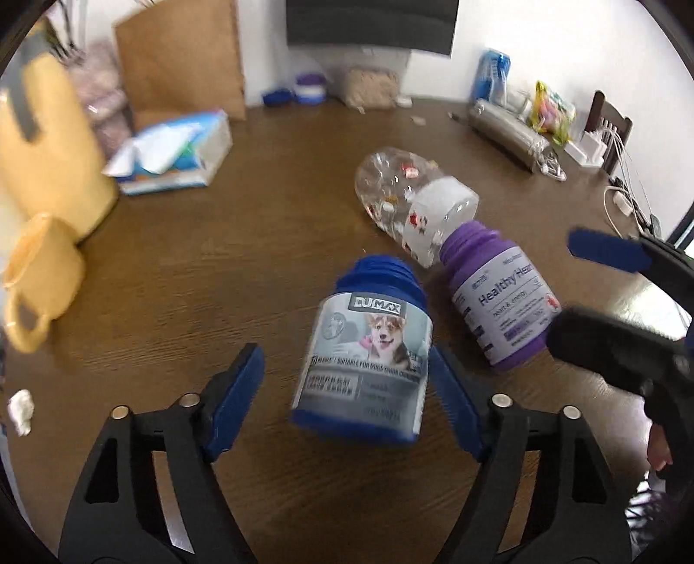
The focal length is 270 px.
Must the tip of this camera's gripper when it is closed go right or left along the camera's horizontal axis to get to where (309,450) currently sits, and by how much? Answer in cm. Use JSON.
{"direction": "left", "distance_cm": 2.1}

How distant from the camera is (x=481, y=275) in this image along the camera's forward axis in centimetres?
15.0

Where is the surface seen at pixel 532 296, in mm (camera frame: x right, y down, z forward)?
(112, 11, 131)

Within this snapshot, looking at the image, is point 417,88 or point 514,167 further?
point 417,88

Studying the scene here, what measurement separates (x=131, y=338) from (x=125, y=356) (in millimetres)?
16

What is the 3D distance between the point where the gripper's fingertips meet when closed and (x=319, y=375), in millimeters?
24

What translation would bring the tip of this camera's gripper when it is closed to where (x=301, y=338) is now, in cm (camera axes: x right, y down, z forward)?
(-2.9, 0.6, 4.4)

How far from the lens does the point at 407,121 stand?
0.38m

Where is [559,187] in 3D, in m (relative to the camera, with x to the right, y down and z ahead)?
(0.378, -0.160, 0.336)

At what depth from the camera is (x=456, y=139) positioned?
363 millimetres

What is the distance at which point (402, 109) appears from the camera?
1.355 feet

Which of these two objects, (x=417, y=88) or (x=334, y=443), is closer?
(x=334, y=443)

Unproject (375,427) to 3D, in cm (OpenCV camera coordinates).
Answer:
(1.3, 6.0, 9.5)

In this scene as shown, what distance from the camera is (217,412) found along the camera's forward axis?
6.8 centimetres

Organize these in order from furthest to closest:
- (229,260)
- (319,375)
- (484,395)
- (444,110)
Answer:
(444,110)
(229,260)
(319,375)
(484,395)

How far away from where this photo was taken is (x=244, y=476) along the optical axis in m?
0.12

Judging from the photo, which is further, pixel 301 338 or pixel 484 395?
pixel 301 338

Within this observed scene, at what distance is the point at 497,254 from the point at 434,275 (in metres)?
0.07

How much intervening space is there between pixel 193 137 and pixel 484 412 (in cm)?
32.2

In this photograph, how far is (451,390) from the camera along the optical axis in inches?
3.42

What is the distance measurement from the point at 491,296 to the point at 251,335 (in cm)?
15.9

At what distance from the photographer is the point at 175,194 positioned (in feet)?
0.83

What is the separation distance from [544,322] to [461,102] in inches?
24.25

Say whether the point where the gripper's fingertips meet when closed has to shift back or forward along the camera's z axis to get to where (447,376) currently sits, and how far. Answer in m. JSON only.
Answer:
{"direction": "back", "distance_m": 0.039}

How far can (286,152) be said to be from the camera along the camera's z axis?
0.985ft

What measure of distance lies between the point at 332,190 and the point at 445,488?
0.27m

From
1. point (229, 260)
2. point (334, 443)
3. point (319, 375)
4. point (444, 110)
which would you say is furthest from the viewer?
point (444, 110)
